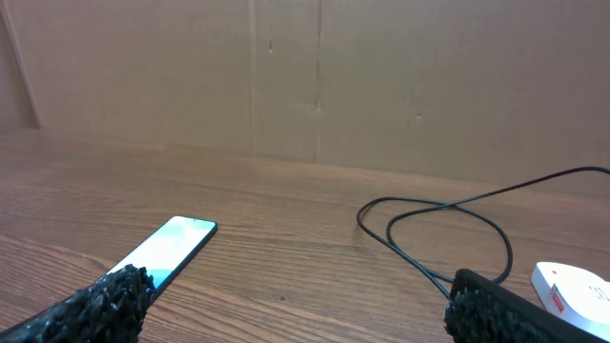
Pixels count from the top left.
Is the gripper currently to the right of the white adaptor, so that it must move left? No.
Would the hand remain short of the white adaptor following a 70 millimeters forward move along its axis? Yes.
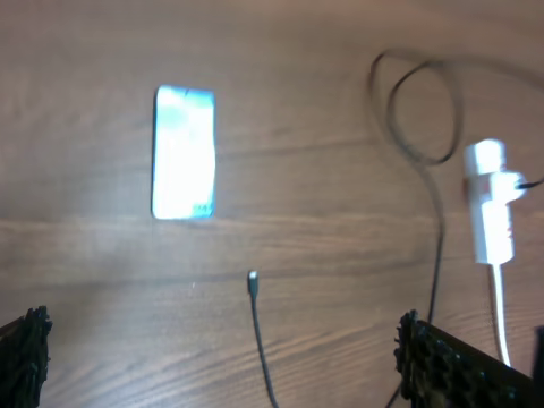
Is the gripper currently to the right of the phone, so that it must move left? Yes.
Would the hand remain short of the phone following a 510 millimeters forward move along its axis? No.
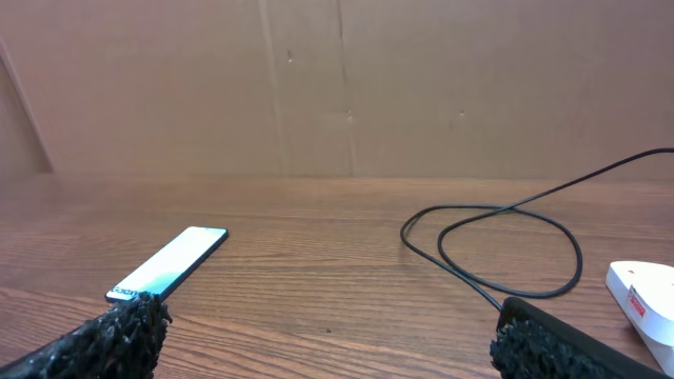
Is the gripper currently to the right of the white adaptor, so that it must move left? No.
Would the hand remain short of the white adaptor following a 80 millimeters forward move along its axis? Yes.
